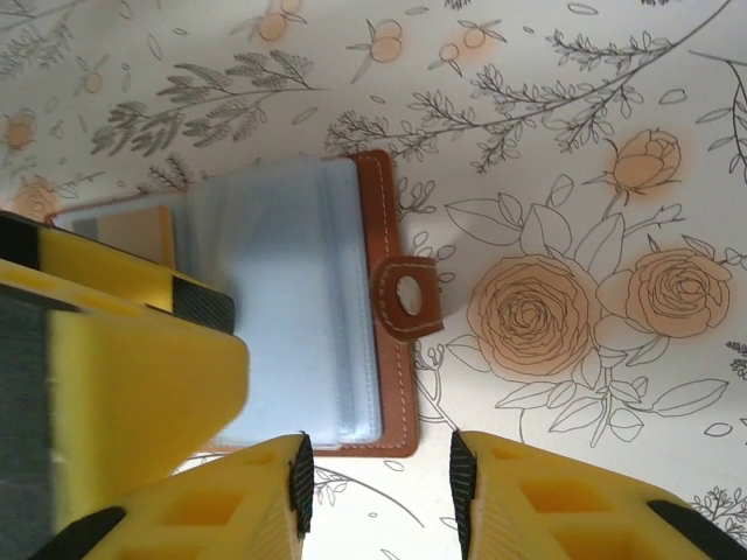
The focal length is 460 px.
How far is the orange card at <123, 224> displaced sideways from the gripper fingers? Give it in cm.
left by 10.5

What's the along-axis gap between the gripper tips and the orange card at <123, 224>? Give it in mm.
110

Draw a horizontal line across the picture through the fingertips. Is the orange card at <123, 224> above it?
yes

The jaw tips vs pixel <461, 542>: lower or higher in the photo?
higher

